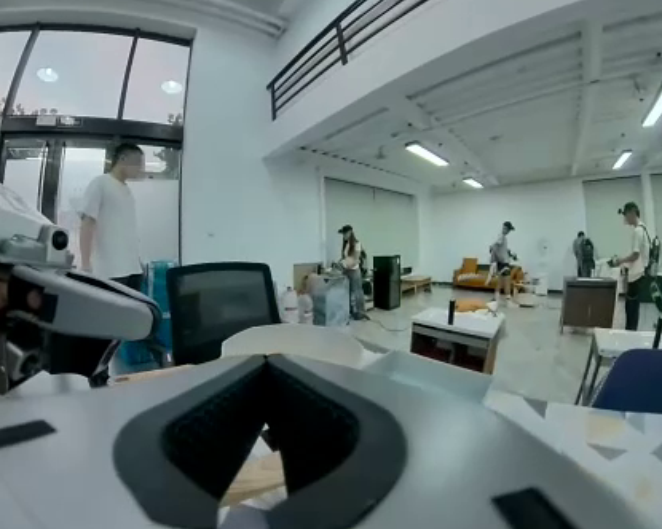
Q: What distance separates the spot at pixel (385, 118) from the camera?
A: 2.78 metres.
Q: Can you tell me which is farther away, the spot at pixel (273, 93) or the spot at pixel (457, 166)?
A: The spot at pixel (457, 166).
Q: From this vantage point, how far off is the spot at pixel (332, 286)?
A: 3.65 metres.
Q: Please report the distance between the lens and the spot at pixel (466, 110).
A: 2.52 metres.
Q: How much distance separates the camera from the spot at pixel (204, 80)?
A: 2.53 metres.
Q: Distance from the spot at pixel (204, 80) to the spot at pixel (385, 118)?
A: 2.61 metres.
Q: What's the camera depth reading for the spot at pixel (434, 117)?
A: 2.72 metres.
